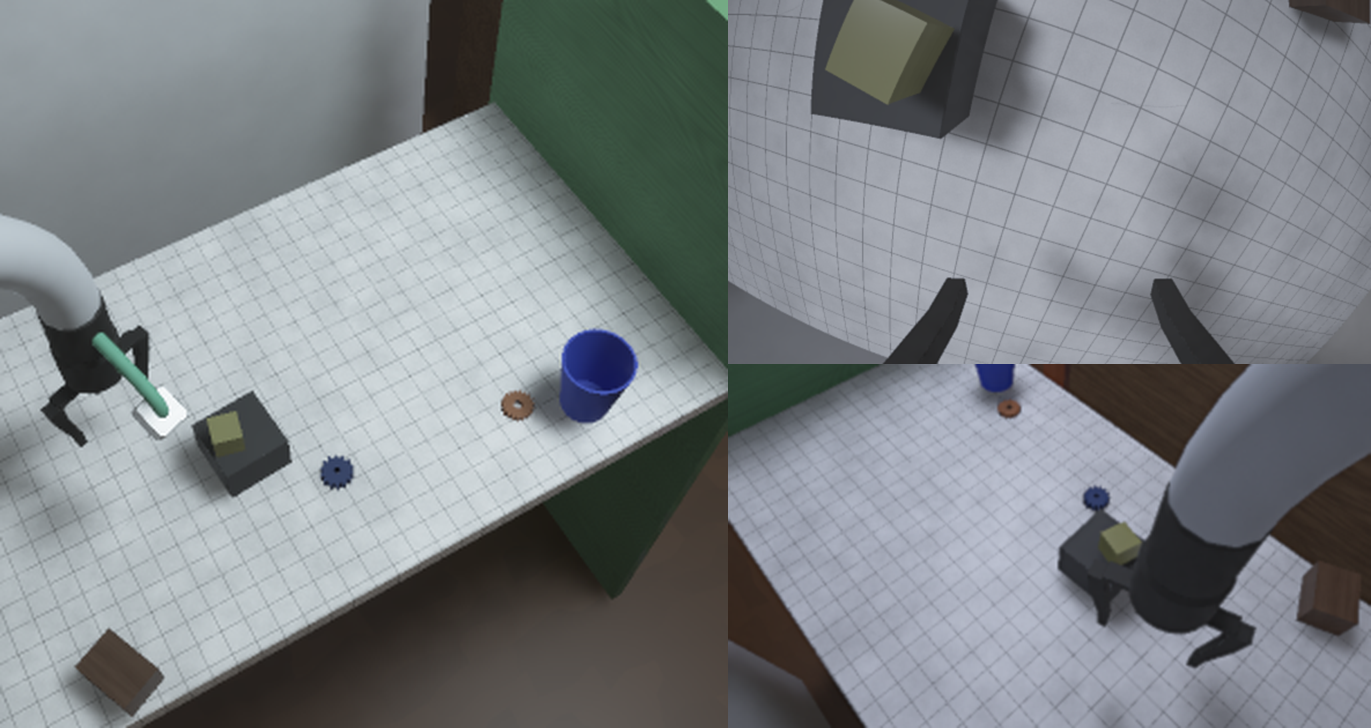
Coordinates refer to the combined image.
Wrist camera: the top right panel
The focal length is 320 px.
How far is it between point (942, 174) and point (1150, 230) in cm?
14.8

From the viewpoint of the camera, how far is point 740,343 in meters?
0.33

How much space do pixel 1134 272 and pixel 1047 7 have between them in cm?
19.2

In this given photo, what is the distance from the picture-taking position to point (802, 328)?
42.8cm

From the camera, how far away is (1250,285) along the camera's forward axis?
241 mm

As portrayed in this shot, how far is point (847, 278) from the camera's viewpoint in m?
0.24

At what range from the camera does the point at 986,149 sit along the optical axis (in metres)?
0.20

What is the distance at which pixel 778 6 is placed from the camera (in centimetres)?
15.3

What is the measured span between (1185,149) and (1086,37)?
9.3 cm

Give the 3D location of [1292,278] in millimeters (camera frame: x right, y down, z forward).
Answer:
(234, 85, 239)

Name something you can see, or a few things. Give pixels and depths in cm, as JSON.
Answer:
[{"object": "cube", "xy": [887, 47], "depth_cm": 9.5}, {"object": "box", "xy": [949, 72], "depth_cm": 12.8}]

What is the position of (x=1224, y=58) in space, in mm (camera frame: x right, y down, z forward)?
(107, -80, 172)

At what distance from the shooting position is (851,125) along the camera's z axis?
19.0 centimetres

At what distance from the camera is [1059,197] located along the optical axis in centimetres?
21.0

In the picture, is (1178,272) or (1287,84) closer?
(1287,84)

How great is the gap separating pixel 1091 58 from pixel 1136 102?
0.04 m
